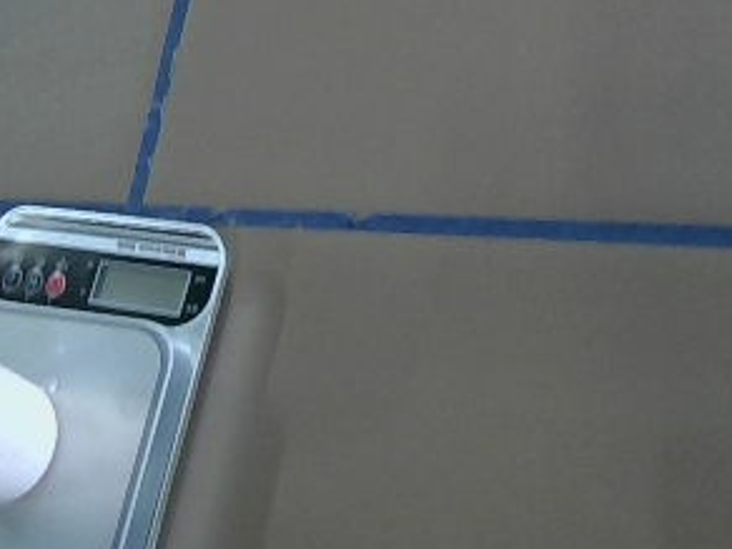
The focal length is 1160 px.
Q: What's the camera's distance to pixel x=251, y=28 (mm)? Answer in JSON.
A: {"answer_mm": 611}
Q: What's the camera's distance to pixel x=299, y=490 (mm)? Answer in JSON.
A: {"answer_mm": 521}
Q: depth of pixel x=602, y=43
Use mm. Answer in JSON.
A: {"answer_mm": 523}
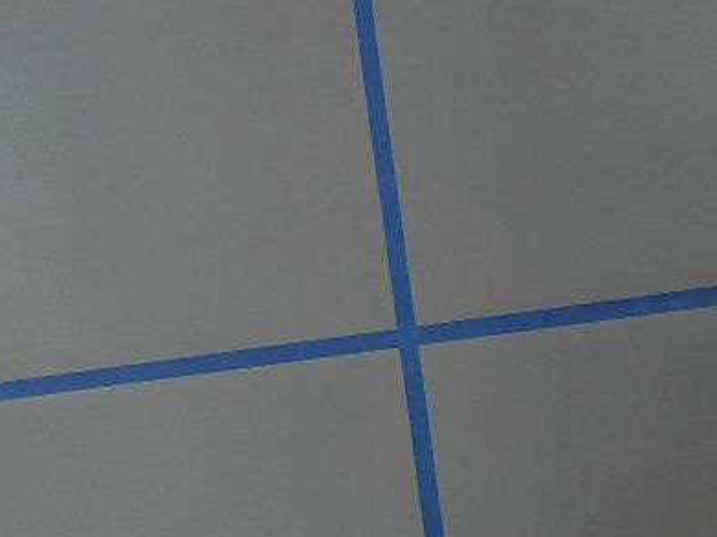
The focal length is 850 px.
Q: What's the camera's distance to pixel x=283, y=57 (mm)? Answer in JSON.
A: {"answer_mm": 467}
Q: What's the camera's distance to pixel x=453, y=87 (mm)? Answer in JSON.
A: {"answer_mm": 457}
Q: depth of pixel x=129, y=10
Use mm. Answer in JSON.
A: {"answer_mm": 478}
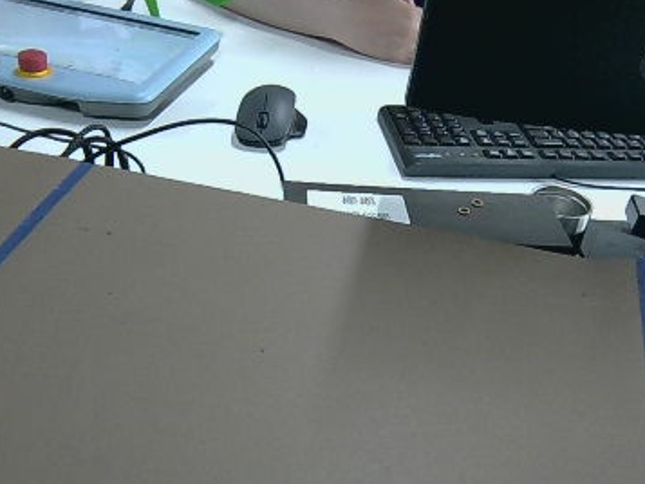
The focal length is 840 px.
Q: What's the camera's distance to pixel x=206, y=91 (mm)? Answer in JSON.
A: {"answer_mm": 968}
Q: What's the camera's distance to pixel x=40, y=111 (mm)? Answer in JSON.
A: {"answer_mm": 876}
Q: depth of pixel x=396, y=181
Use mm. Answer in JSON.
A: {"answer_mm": 846}
